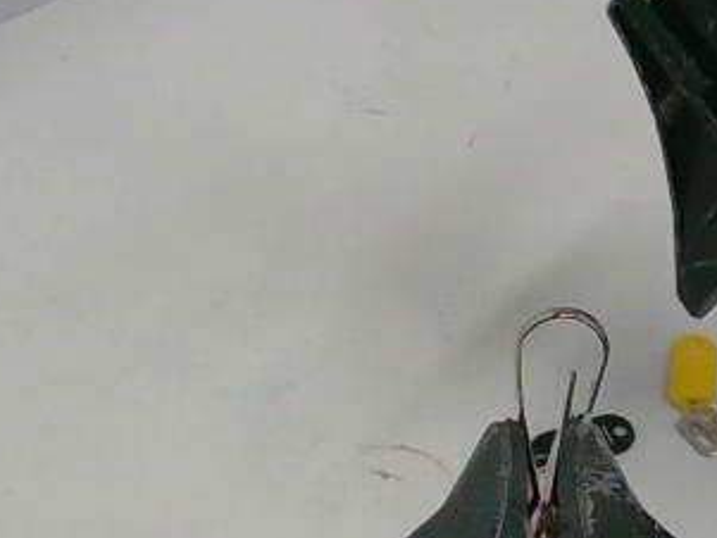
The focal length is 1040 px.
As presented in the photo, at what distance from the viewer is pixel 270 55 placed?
71.1cm

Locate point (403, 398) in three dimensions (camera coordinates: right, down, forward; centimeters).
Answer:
(2.2, 5.9, 47.5)

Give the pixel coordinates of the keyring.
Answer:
[563, 313]

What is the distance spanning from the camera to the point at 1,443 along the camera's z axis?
48.5 centimetres

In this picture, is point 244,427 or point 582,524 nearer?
point 582,524

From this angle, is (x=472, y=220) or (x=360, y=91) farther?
(x=360, y=91)

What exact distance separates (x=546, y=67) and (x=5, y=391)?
37.4cm

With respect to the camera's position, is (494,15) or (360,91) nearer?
(360,91)

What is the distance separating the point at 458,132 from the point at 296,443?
242 mm

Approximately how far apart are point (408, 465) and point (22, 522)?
0.519ft

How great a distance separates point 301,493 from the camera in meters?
0.443

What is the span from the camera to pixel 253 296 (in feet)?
1.764

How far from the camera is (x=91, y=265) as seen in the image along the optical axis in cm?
57.1

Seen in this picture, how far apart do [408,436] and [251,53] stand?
0.348 m

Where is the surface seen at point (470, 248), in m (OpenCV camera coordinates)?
(0.060, -0.011, 0.546)

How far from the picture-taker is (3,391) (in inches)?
20.03

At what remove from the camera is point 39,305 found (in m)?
0.552

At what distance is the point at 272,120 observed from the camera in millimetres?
655
